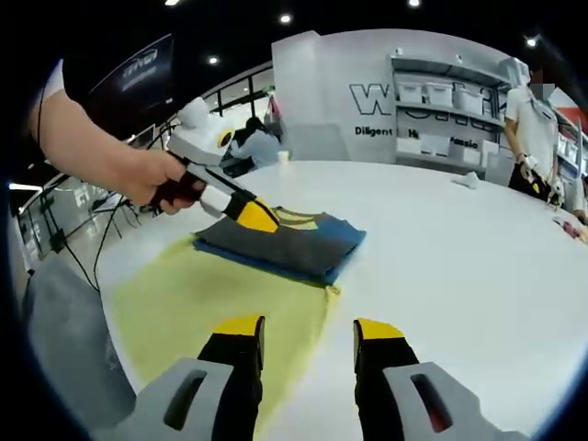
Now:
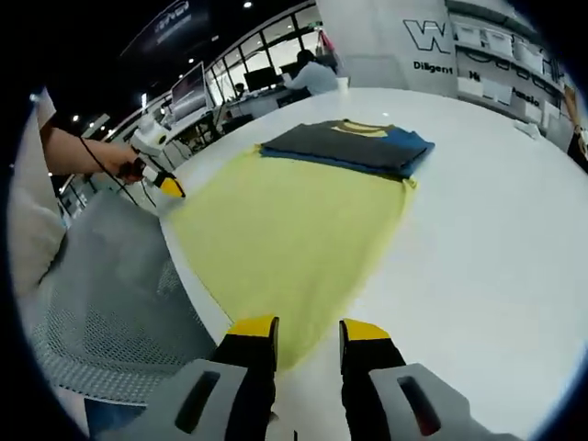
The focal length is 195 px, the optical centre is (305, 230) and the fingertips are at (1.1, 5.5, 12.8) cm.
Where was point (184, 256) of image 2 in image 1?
[124, 344]
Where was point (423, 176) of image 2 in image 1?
[349, 278]
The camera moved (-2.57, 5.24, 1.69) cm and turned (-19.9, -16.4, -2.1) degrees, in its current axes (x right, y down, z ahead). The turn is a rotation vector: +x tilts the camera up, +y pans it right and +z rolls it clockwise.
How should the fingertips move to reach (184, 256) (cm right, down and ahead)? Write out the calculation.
In image 1: (124, 344)
Lens distortion: too large to triangulate
Estimated depth ≈ 22.5 cm
Right of the camera ≈ -16.4 cm
Down from the camera ≈ 3.5 cm
From the fingertips = (right, down, depth) - fingertips = (-16.4, 3.5, 22.5) - (1.1, 5.5, 12.8) = (-17.5, -2.0, 9.7) cm
Would closing now pinch that exact spot? no
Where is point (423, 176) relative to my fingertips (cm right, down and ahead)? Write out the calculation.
In image 1: (349, 278)
Lens distortion: too large to triangulate
Estimated depth ≈ 21.9 cm
Right of the camera ≈ 15.6 cm
Down from the camera ≈ -7.2 cm
From the fingertips = (right, down, depth) - fingertips = (15.6, -7.2, 21.9) - (1.1, 5.5, 12.8) = (14.5, -12.7, 9.1) cm
Would closing now pinch that exact spot? no
